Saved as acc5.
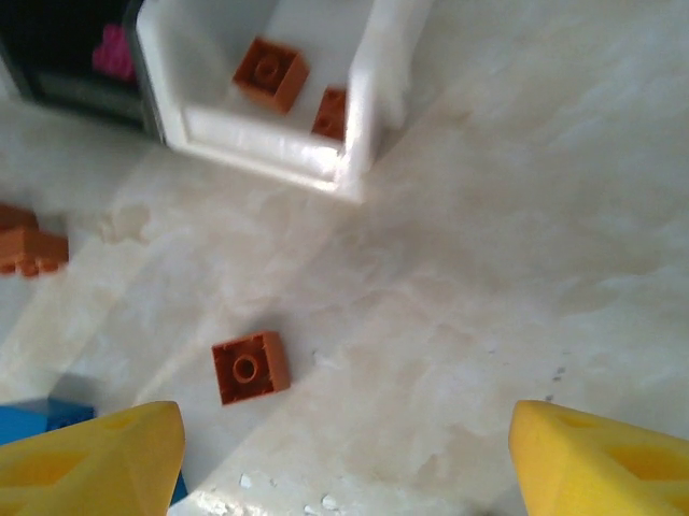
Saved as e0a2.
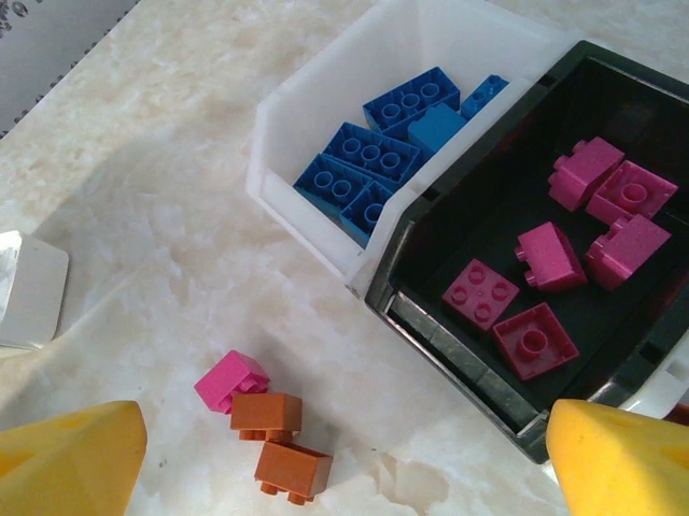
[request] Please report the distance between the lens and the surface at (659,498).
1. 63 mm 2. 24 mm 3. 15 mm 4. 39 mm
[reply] 1
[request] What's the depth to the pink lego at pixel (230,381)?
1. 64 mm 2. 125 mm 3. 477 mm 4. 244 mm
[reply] 4
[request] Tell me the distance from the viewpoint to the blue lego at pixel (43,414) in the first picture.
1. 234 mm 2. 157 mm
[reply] 1
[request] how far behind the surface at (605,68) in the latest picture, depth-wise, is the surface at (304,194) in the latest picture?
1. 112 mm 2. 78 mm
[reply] 2
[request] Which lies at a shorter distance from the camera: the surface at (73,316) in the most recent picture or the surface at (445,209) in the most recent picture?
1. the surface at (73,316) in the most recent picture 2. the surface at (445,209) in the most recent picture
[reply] 2
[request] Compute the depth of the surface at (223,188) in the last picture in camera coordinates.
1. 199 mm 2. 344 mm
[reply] 2
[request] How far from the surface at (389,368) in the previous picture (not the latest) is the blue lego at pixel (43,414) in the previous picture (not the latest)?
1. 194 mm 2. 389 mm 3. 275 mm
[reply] 1
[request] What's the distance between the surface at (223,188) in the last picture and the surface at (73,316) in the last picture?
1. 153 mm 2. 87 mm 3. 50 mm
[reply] 1
